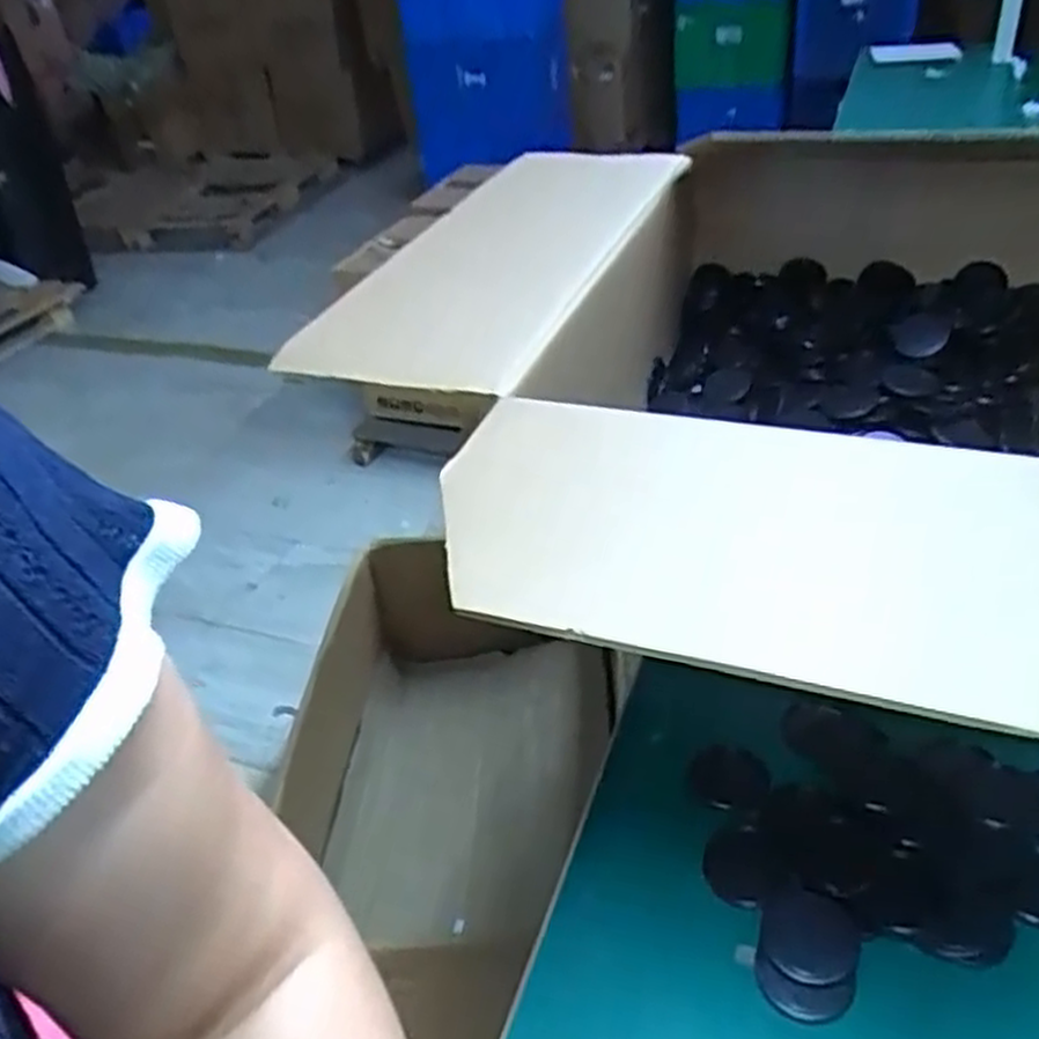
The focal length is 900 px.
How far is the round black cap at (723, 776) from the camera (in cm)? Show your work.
Edges: (685, 776), (771, 776)
True size ≈ 5.6 cm
Apparent size = 771 - 685 = 86 px
Depth = focal length × true size / apparent size = 900 × 5.6 / 86 = 58.6 cm
